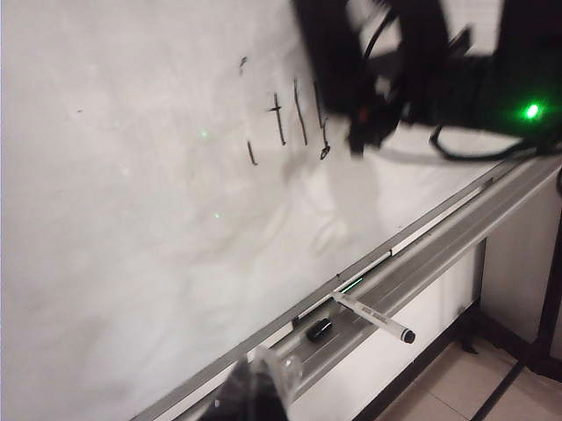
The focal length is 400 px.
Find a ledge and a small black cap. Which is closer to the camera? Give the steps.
Ledge: at (439, 253), depth ≈ 59.6 cm
Small black cap: at (320, 331), depth ≈ 49.7 cm
Comparison: 49.7 < 59.6
Answer: small black cap
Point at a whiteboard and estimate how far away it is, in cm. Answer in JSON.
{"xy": [132, 220], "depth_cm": 32.0}
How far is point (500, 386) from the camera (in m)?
1.244
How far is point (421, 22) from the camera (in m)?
0.306
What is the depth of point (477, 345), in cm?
165.4
